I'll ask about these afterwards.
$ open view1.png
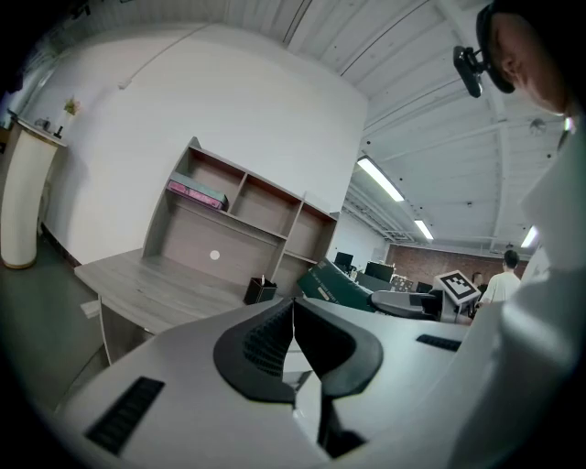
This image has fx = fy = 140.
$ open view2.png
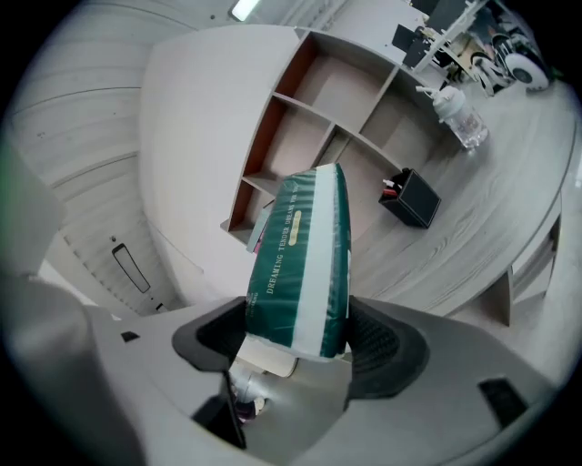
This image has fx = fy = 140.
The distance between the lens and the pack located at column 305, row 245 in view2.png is 9cm.
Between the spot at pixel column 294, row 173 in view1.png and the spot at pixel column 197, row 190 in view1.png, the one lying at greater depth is the spot at pixel column 294, row 173 in view1.png.
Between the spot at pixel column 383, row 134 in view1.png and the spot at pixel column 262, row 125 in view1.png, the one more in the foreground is the spot at pixel column 262, row 125 in view1.png.
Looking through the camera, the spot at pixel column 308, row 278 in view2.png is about 8cm away.
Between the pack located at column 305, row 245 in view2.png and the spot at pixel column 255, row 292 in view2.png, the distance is 4cm.
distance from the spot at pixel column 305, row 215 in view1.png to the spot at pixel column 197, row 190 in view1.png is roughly 60cm
